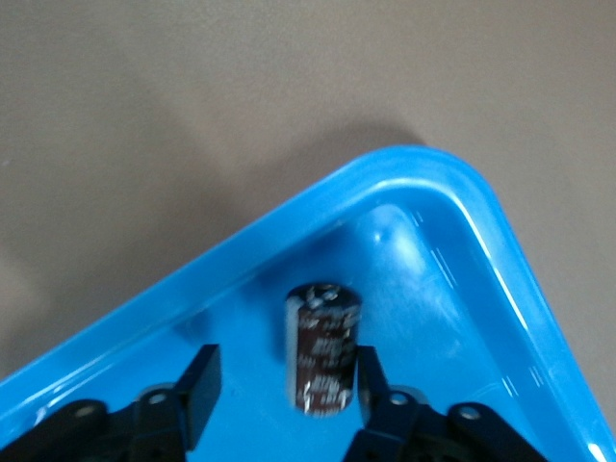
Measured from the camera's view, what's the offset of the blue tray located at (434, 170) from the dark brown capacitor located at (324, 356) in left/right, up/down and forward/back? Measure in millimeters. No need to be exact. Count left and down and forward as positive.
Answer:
[-34, -65, -21]
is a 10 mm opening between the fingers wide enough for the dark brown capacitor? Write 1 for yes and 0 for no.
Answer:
0
